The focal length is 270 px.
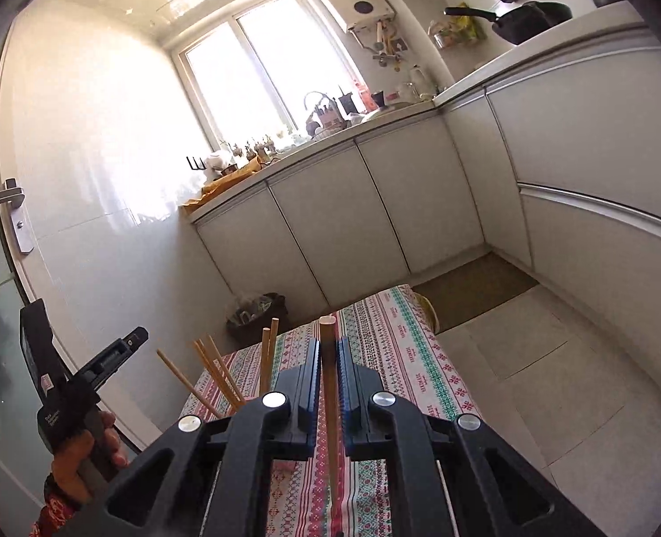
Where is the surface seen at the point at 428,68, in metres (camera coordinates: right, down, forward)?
(0.564, -1.163, 1.188)

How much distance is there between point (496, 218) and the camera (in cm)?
92.9

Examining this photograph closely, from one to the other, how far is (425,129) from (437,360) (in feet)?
3.106

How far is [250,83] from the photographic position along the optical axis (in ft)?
4.853

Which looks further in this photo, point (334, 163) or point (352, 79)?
point (352, 79)

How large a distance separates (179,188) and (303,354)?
3.342ft

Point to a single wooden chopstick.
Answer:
(330, 412)

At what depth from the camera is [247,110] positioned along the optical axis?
154.7cm

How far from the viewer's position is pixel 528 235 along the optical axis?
0.734 metres

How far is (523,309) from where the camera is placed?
29.73 inches

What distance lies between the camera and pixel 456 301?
3.254 feet

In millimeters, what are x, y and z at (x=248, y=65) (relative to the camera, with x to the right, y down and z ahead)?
(-559, -1399, 1428)

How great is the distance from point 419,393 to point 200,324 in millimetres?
841

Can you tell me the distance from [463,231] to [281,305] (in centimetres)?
85.0

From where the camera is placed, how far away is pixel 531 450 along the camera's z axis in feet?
1.196

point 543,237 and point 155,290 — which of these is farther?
point 155,290

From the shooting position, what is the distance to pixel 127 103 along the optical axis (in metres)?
0.822
